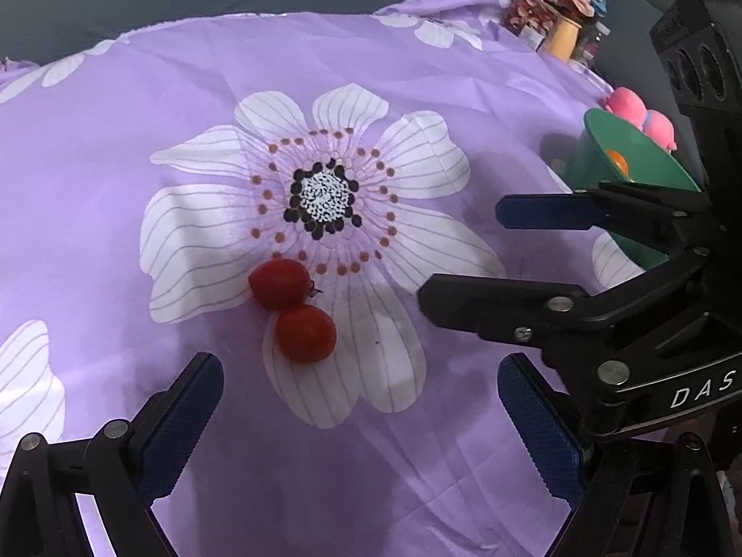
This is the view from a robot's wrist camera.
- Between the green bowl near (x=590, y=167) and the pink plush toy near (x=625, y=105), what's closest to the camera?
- The green bowl is nearer.
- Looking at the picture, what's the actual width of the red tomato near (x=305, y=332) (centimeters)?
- The red tomato near (x=305, y=332): about 2.8 centimeters.
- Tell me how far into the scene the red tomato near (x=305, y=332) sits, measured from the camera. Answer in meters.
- 0.156 meters from the camera.
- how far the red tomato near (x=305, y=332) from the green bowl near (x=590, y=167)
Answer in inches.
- ~10.1 inches
